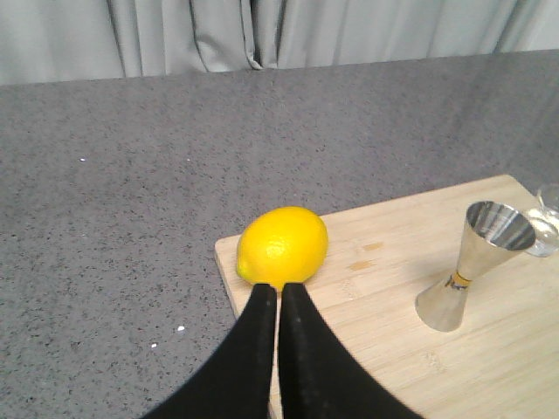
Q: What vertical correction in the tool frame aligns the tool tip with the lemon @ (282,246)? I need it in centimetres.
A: For the arm to point straight at the lemon @ (282,246), its up/down shift in the gripper's own frame is 8.6 cm down.
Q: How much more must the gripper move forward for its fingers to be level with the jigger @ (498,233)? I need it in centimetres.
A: Approx. 19.0 cm.
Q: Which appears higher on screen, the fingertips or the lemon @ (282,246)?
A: In the photo, the lemon @ (282,246) appears higher than the fingertips.
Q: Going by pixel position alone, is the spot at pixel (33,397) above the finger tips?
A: No.
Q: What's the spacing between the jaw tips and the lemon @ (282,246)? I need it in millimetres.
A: Around 221 mm, I'd say.
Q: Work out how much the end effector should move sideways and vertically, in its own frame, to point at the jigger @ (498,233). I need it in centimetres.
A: Shift 16.4 cm to the right and 6.9 cm down.
